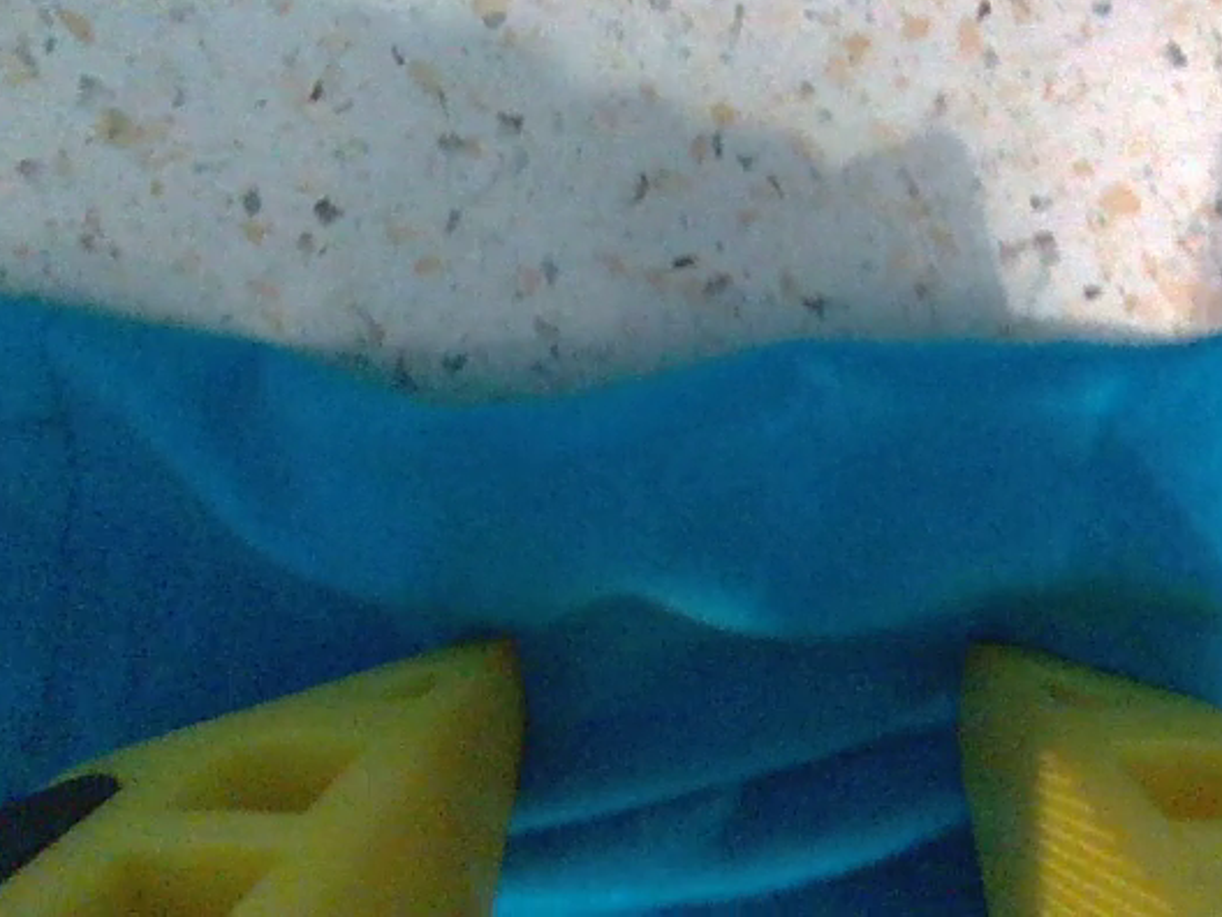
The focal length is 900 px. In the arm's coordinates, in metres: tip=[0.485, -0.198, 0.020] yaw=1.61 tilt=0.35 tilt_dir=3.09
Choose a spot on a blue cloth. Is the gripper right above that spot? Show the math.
Blue cloth: pixel (748, 556)
Where the gripper would land: (736, 691)
Error right in the image ≈ 0.001 m
Error up in the image ≈ 0.018 m
Image right, in the arm's axes = (cos(yaw), sin(yaw)) = (cos(1.61), sin(1.61)) = (-0.039, 0.999)
Image up, in the arm's axes = (-sin(yaw), cos(yaw)) = (-0.999, -0.039)
Move = error right * image right + error up * image up = 0.001 * (-0.039, 0.999) + 0.018 * (-0.999, -0.039) = (-0.018, 0.000) m
Goal = tip + move = (0.485, -0.198) + (-0.018, 0.000) = (0.467, -0.198) m
Length of the move = sqrt((-0.018)^2 + 0.000^2) = 0.018 m
Lined up (within 0.02 m)? 0.018 < 0.02, so yes
